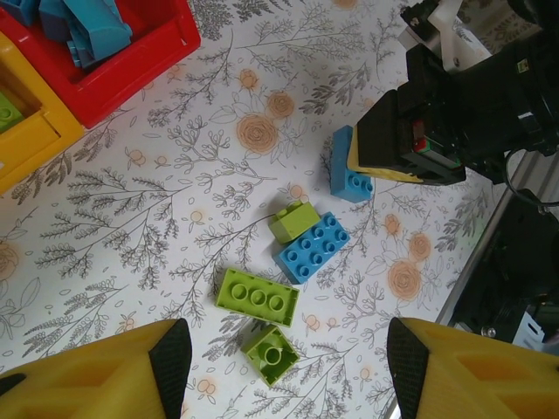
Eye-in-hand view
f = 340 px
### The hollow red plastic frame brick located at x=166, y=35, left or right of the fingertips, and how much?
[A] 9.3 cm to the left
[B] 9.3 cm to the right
A

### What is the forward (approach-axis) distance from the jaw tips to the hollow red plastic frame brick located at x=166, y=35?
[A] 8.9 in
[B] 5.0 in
A

